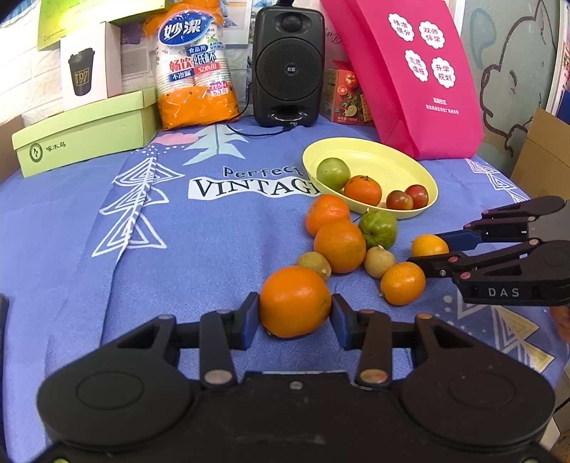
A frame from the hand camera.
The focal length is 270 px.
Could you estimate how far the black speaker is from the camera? About 38.8 cm from the camera.
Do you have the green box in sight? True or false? True
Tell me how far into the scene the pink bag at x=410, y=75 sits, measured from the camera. Its depth is about 38.3 cm.
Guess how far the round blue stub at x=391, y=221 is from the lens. The camera can't see the round blue stub from here.
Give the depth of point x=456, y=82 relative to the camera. Maybe 43.1 cm.
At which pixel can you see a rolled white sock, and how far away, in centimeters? I can't find the rolled white sock in this picture.
